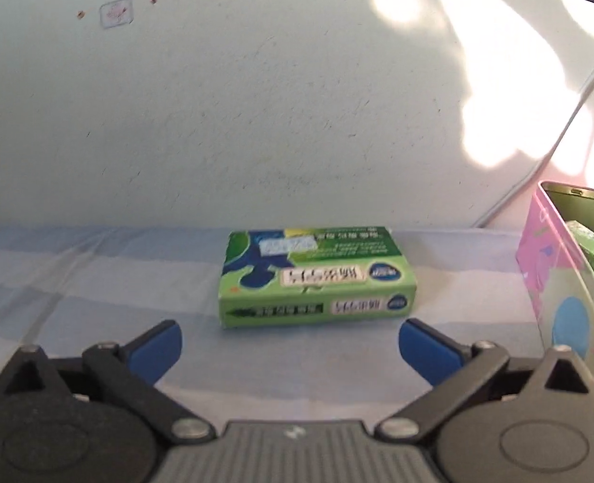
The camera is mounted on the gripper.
The surface at (100, 4) and the pink tin at (571, 314) sit about 46.0cm from each other.
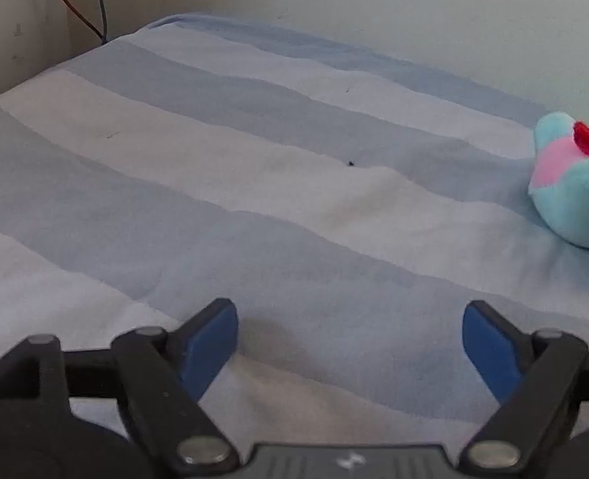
The bed at (174, 192) and the surface at (485, 466) sit about 17.9cm from each other.
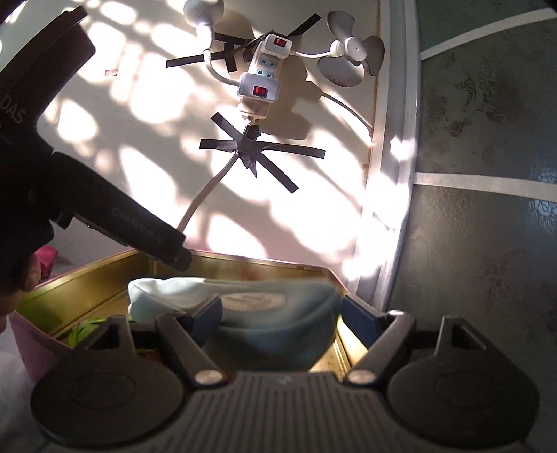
The surface at (146, 183) and the tin wall at (87, 279) sit about 23.1cm from each other.
